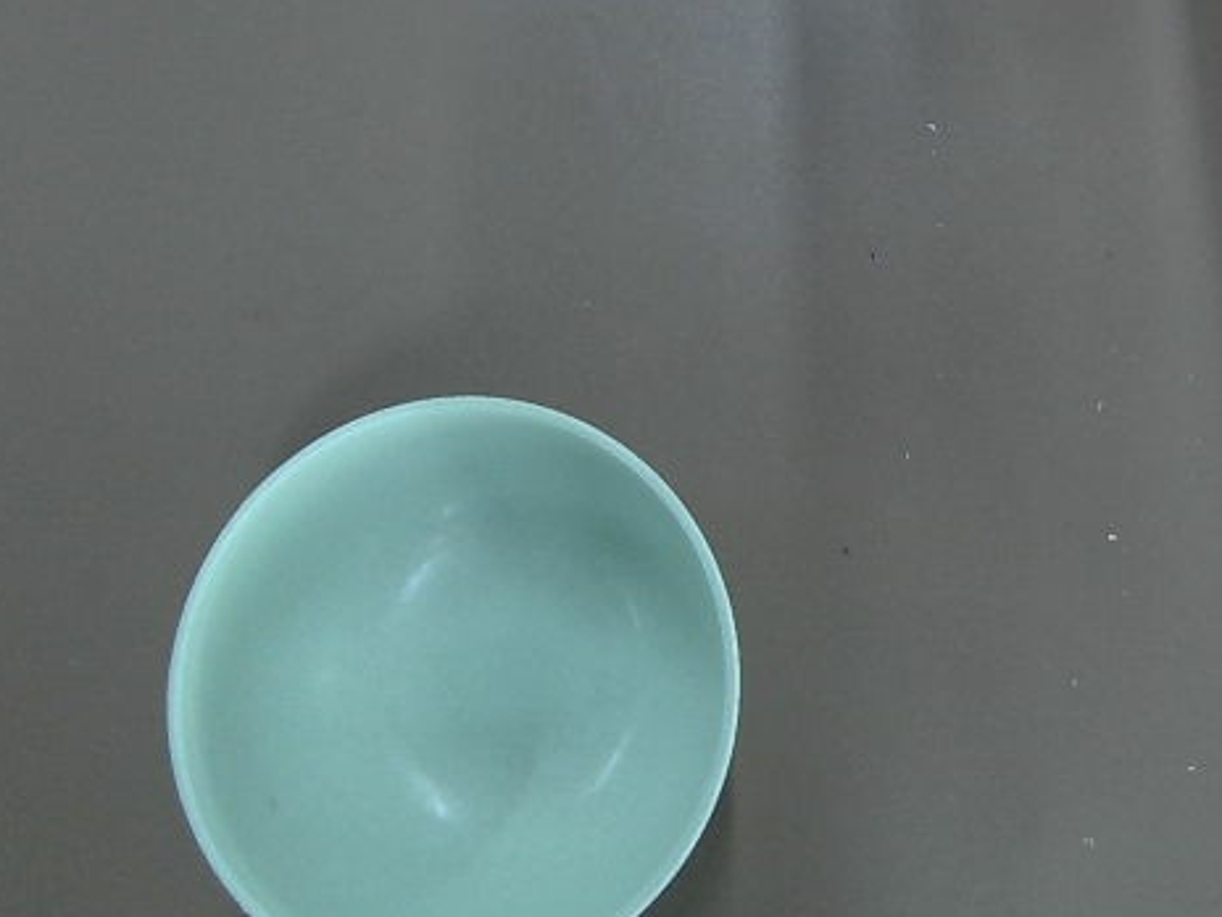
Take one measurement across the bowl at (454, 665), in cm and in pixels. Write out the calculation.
True span ≈ 13.4 cm
Edges: (172, 670), (738, 670)
Span in the image = 738 - 172 = 566 px
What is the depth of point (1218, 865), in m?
0.33
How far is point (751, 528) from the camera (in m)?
0.35
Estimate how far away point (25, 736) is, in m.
0.34
